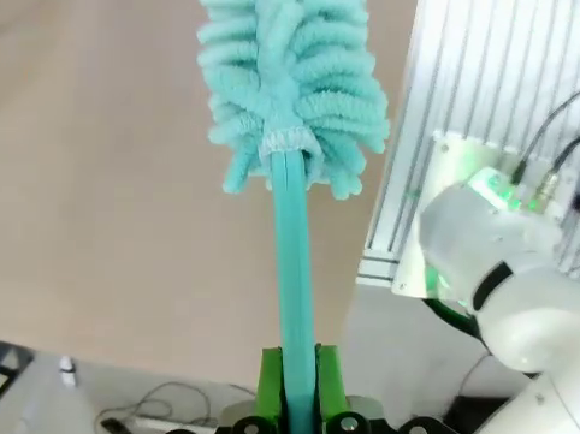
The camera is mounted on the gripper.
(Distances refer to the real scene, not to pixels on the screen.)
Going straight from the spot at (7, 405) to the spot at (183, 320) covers 82 inches.
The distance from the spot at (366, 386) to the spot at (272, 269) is 56 inches.
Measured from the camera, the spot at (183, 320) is 19 inches away.
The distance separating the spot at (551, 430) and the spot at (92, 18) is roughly 20 inches.
